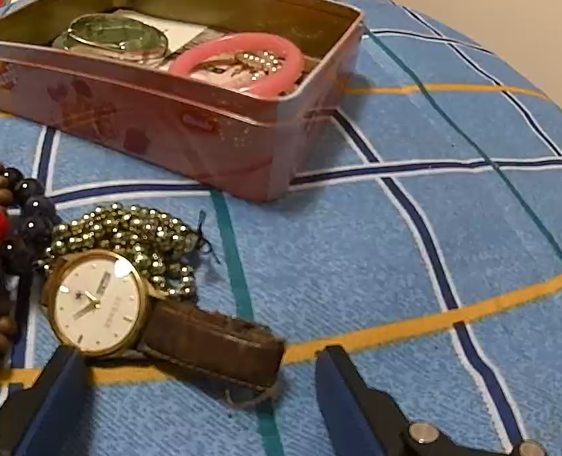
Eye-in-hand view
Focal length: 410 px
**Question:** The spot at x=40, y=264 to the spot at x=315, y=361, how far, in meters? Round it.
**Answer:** ~0.10 meters

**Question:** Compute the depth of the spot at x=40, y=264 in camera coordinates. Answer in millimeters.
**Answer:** Looks like 121 millimeters.

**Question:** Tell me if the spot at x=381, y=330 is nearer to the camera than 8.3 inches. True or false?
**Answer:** True

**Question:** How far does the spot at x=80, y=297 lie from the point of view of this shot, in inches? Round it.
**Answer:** About 4 inches.

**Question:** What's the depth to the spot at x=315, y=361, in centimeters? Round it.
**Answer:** The depth is 12 centimeters.

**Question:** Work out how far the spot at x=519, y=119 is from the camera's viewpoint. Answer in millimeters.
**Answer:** It's roughly 246 millimeters from the lens.

